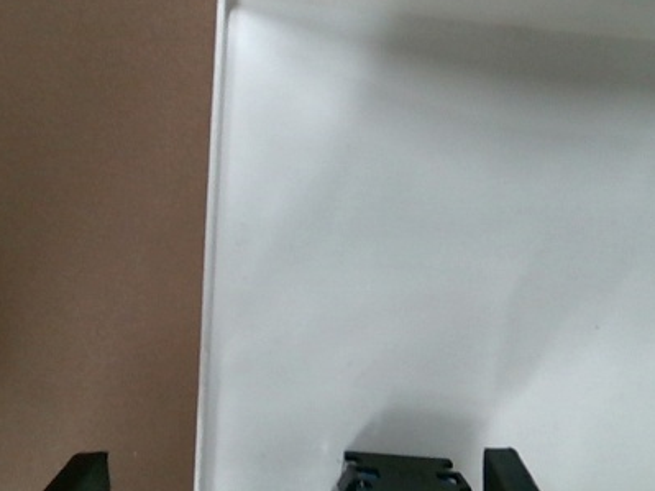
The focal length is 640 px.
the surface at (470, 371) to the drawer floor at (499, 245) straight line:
0.04 m
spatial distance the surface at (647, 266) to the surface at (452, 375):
0.07 m
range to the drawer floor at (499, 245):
0.18 m
